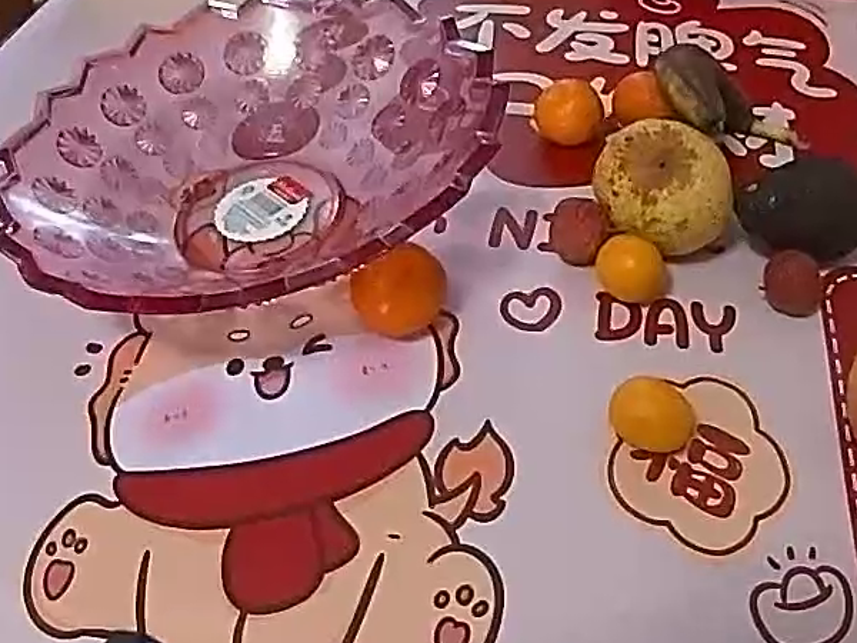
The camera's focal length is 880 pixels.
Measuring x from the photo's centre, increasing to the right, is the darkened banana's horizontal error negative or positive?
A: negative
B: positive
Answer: B
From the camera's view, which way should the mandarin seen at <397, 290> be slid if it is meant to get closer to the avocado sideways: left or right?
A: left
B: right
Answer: B
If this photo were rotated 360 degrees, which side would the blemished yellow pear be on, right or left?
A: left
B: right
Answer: B
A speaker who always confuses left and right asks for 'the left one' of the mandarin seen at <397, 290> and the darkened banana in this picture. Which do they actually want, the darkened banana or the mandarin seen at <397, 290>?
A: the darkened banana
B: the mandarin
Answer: A
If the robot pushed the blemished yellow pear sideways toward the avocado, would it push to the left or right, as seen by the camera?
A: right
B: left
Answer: A
